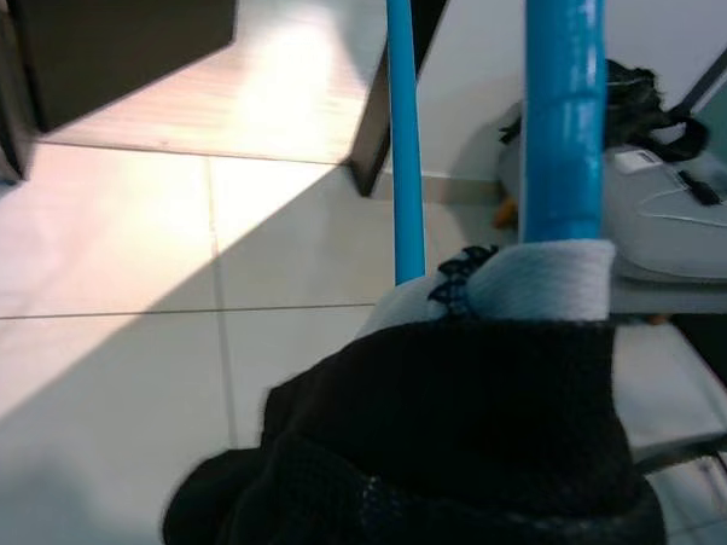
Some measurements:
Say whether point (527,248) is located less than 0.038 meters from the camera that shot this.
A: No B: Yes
A: No
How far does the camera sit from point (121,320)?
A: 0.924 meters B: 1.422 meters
A: 0.924 meters
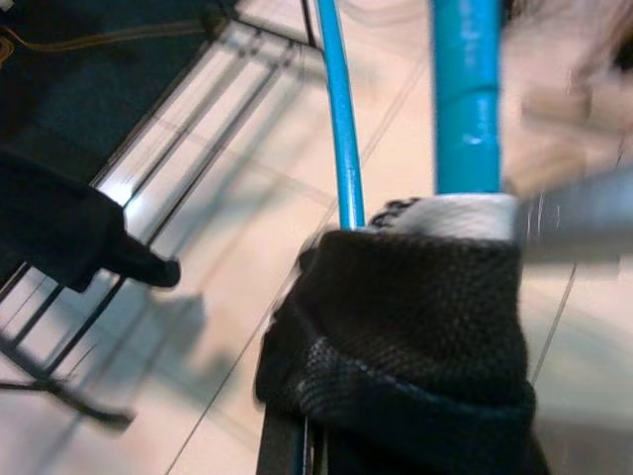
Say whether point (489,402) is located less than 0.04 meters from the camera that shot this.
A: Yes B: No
B: No
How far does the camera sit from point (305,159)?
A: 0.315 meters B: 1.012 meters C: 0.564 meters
B: 1.012 meters
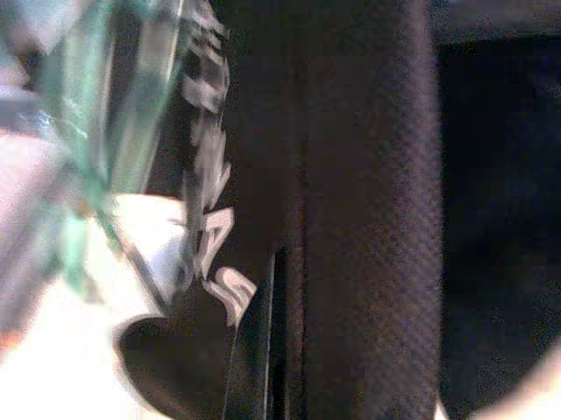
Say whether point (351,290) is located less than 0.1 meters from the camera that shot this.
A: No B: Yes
B: Yes
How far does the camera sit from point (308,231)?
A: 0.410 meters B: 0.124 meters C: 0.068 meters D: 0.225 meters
C: 0.068 meters
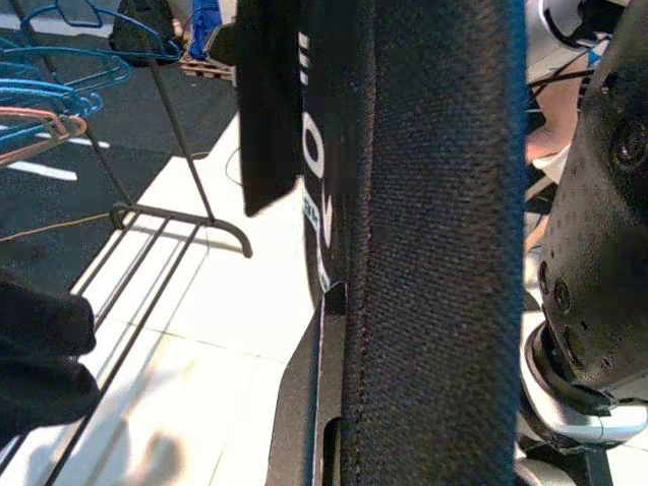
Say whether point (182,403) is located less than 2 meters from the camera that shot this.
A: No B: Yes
B: Yes
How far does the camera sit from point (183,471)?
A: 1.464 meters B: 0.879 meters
B: 0.879 meters
